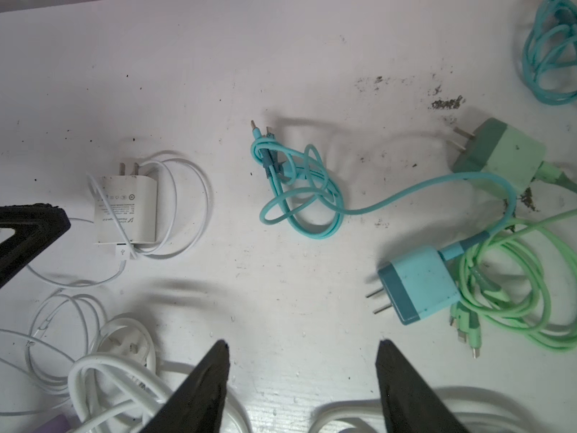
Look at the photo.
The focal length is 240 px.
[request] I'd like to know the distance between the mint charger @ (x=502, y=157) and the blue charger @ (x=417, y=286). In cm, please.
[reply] 10.8 centimetres
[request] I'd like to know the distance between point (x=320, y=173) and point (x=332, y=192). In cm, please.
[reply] 2.0 centimetres
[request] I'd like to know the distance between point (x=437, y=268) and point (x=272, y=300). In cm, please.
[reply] 13.6 centimetres
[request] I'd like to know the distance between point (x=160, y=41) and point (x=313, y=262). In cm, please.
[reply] 28.4 centimetres
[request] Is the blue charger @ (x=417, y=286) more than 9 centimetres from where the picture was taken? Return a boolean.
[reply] true
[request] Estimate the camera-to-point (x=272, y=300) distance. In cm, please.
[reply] 21.8 centimetres
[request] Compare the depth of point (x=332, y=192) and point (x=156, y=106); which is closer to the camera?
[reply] point (x=332, y=192)
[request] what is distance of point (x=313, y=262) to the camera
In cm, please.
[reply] 21.4 centimetres
